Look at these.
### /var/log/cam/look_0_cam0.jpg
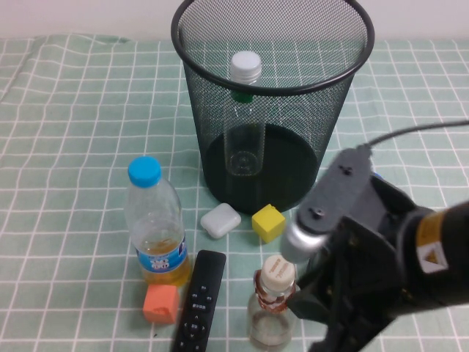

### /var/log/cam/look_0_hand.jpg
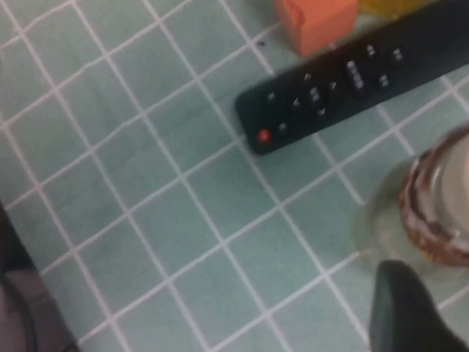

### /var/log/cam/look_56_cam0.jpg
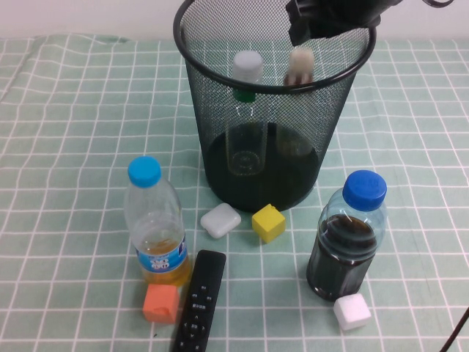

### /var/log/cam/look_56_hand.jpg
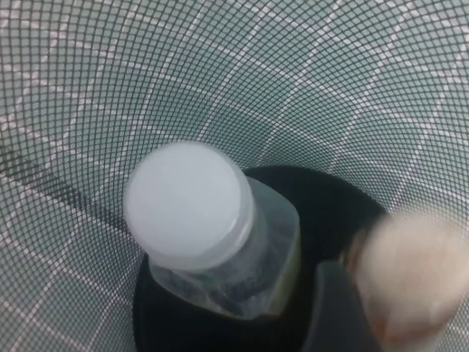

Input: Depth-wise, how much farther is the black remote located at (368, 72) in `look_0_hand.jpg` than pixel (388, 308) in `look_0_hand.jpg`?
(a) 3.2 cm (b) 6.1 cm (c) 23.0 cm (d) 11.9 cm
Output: (c)
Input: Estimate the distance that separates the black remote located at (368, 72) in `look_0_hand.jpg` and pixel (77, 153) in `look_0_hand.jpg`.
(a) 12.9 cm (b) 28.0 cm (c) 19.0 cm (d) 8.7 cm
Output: (c)
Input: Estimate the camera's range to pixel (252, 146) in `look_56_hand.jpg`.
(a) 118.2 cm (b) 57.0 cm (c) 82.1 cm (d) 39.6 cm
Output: (d)
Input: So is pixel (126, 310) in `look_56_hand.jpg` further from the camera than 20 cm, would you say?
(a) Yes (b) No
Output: (a)
